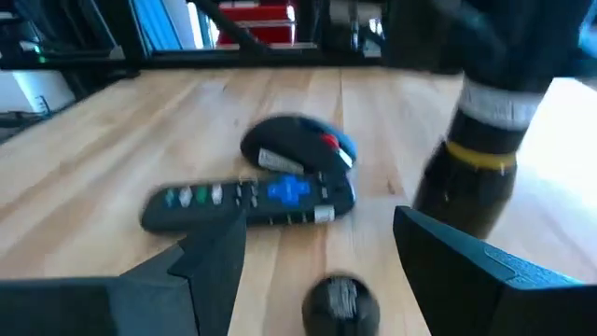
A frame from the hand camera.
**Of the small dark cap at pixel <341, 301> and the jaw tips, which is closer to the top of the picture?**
the jaw tips

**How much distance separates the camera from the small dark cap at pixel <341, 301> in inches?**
5.2

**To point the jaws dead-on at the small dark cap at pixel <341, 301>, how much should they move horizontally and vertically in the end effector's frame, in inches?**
right by 0.3, down by 1.8

